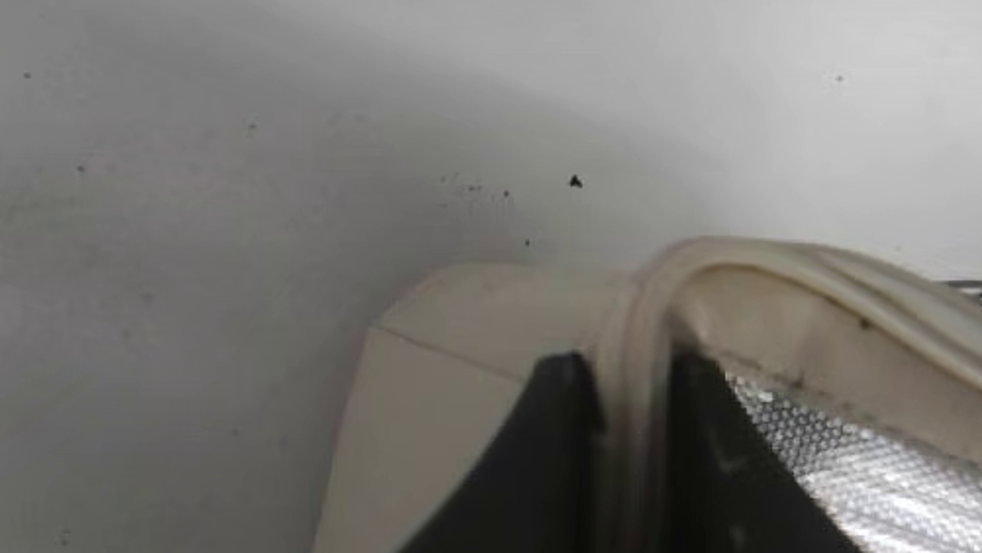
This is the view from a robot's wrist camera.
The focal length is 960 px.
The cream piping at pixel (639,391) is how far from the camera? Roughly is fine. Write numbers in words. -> eleven centimetres
